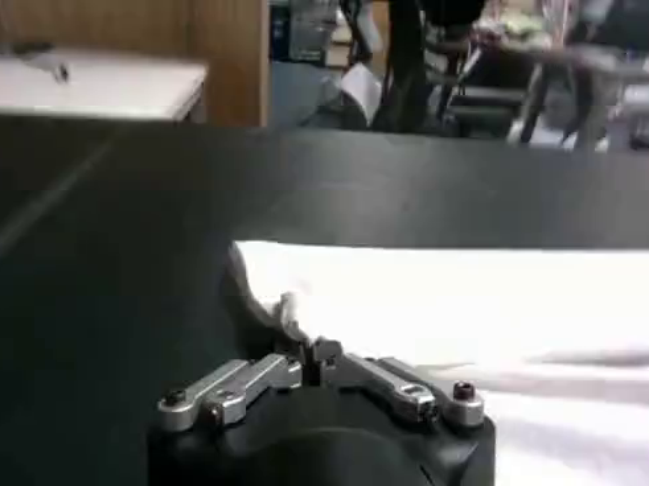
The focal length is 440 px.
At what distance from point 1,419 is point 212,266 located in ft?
0.452

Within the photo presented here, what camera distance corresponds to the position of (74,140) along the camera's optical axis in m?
0.440

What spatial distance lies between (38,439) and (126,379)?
0.136 ft

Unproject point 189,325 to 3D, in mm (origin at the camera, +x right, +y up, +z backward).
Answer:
(-74, -45, -233)

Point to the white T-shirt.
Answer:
[487, 304]

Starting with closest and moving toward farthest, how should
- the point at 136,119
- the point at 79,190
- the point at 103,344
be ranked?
1. the point at 103,344
2. the point at 79,190
3. the point at 136,119

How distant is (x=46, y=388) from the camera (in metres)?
0.190

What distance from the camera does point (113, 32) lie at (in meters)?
1.150

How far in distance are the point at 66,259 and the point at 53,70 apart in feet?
2.130

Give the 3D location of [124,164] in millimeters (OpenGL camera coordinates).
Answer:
(-192, 75, -402)

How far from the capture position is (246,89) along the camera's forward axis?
1.027 m

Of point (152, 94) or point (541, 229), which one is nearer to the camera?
point (541, 229)

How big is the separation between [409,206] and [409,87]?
1369mm

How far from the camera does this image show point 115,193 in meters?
0.350

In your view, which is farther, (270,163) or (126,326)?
(270,163)

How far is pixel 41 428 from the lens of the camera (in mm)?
174

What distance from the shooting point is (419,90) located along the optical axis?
1.596 m

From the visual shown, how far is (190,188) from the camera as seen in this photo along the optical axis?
14.57 inches
